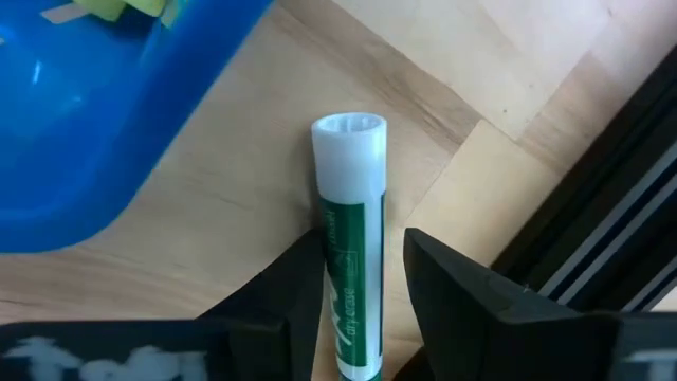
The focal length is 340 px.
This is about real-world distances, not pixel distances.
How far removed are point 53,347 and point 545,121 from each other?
131mm

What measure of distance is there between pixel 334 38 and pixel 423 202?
0.060m

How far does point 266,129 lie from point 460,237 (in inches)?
3.16

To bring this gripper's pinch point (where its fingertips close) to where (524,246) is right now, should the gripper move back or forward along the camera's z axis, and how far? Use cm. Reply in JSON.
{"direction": "forward", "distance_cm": 2.2}

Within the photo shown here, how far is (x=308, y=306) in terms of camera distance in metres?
0.078

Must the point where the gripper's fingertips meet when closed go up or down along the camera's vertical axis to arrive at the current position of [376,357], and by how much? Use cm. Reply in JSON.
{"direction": "down", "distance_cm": 4.0}

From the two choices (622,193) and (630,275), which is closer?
(622,193)

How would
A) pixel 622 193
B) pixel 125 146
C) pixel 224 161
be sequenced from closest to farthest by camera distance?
pixel 125 146, pixel 224 161, pixel 622 193

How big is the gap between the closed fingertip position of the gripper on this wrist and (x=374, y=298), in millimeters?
16

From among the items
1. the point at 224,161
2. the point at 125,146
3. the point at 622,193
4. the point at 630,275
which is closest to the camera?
the point at 125,146

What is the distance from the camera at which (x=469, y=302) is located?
0.066m

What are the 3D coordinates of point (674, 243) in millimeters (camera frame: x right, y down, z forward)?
(138, 23, 140)

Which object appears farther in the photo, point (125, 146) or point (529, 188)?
point (529, 188)

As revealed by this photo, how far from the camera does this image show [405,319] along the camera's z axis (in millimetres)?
140

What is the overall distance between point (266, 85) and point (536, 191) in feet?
0.338

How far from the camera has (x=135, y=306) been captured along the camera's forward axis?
10.8 cm

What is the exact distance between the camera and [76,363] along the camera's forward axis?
0.034 metres

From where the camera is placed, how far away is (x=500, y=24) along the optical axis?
0.096 metres

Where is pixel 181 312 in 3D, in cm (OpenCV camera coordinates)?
(-5.1, 4.1, 11.3)

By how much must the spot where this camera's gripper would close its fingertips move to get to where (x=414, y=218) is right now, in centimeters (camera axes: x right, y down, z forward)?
(1.6, -0.8, 0.9)

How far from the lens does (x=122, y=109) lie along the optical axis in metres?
0.075

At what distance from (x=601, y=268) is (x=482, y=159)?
2.92 inches

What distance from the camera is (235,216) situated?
0.338 feet

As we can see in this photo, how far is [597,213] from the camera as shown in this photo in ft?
0.404

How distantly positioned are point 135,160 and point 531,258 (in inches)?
5.35

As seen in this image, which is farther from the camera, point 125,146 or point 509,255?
point 509,255

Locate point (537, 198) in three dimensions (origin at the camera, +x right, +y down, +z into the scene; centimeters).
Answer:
(7.5, 0.4, 12.7)
